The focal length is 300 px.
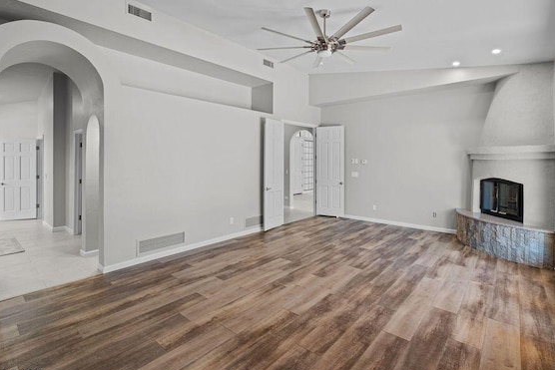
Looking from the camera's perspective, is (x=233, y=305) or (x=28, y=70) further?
(x=28, y=70)

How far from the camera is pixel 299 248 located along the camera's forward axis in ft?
16.5

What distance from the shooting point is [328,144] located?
25.4ft

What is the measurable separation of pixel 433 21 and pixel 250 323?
421 cm

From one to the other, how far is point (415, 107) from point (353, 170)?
197cm

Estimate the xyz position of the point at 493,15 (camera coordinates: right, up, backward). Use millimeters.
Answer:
(2555, 2012, -3575)

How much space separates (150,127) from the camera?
13.9 ft

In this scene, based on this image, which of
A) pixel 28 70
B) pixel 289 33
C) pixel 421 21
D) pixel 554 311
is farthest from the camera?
pixel 28 70

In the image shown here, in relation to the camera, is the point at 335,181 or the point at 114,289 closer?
the point at 114,289

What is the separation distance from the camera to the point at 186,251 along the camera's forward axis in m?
4.78

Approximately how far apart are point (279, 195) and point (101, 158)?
12.3 ft

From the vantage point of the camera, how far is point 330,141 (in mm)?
7698

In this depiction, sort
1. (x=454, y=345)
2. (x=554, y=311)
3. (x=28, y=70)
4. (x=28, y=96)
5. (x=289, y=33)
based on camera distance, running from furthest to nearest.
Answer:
(x=28, y=96) → (x=28, y=70) → (x=289, y=33) → (x=554, y=311) → (x=454, y=345)

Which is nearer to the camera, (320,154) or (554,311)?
(554,311)

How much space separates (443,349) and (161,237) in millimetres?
3734

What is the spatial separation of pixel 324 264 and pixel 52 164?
6.22 m

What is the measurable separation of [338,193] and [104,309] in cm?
588

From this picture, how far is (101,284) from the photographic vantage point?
3486 millimetres

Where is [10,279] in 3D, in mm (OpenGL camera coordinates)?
(-3278, -1162, -3578)

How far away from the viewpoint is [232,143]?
555 cm

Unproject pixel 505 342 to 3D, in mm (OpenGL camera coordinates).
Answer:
(1843, -1276, -2483)

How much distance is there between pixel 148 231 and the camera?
4310 mm

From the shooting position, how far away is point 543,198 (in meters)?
4.56
